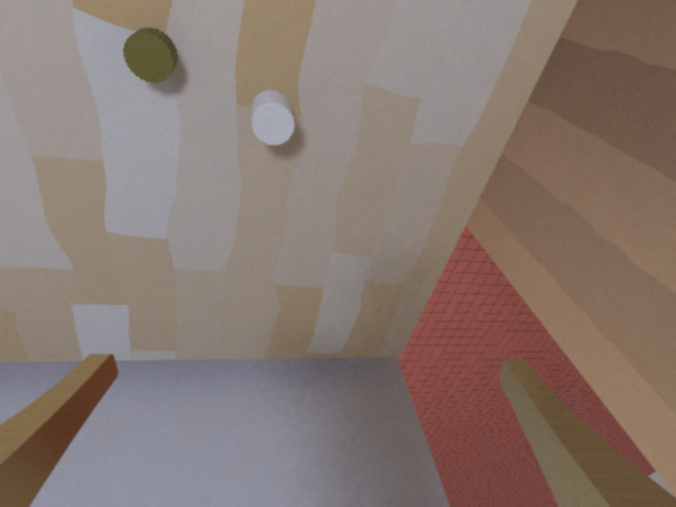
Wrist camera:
Follow the gripper's pointing line: does it get within 3.2 centimetres of the cylinder?
[a] Yes
[b] No
[b] No
How far are the pincers' tips from the cap?
[a] 6.8 centimetres
[b] 20.3 centimetres
[c] 11.7 centimetres
[d] 3.9 centimetres
[b] 20.3 centimetres
Which way, and how far, should the hand shift sideways to be centered on the spot at pixel (x=48, y=15)?
[a] 15.0 centimetres to the right
[b] 15.0 centimetres to the left
[b] 15.0 centimetres to the left
How far is the fingertip position from the spot at pixel (x=178, y=275)?
[a] 26.8 centimetres
[b] 58.8 centimetres
[a] 26.8 centimetres
